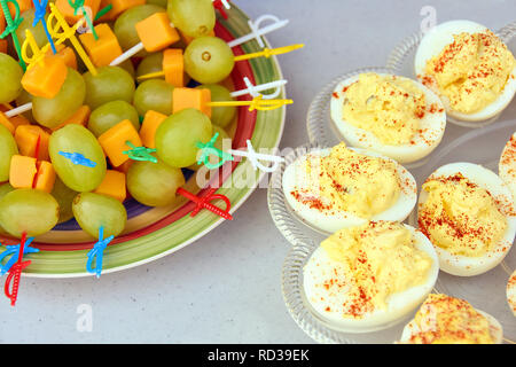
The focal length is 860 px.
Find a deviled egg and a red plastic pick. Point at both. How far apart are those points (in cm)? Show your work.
Deviled egg: at (369, 275), depth ≈ 32.3 cm
Red plastic pick: at (16, 274), depth ≈ 33.7 cm
Offset across the image ≈ 13.7 cm
Depth offset = 33.7 - 32.3 = 1.4 cm
Distance = √(offset across the image² + depth offset²) = √(13.7² + 1.4²) = 13.8 cm
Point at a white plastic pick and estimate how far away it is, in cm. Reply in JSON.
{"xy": [259, 31], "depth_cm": 39.9}
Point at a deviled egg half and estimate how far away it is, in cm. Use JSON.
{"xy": [348, 188], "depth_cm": 34.6}
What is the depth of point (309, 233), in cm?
35.3
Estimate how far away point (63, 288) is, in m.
0.37
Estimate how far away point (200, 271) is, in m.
0.38
